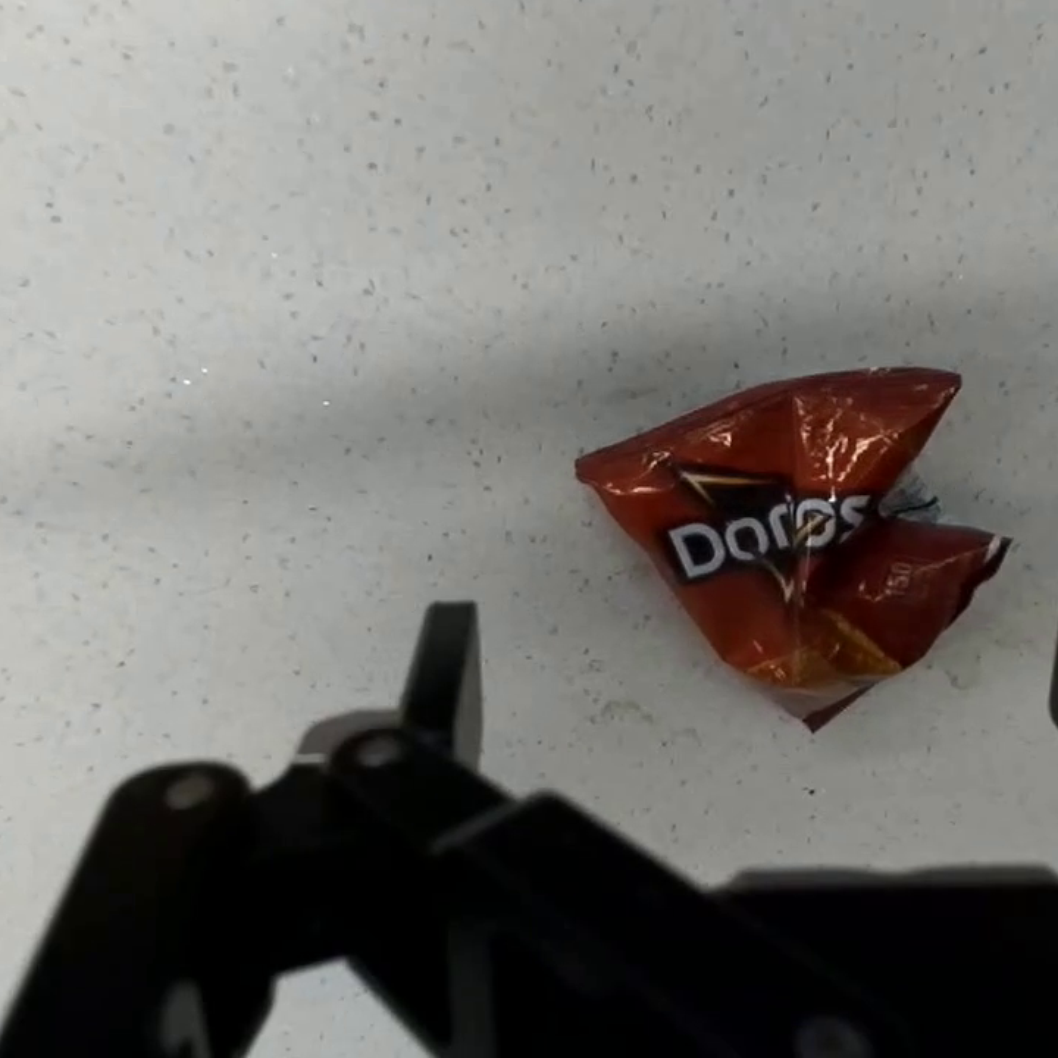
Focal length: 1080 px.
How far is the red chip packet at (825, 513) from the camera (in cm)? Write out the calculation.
Real span ≈ 10.4 cm
Edges: (743, 391), (920, 656)
Span in pixels = √((920 - 743)² + (656 - 391)²) = 319 px
Depth = focal length · real span / span in pixels = 1080 · 10.4 / 319 = 35.2 cm
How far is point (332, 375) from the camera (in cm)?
36.3
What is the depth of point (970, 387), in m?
0.396
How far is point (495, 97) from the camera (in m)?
0.339
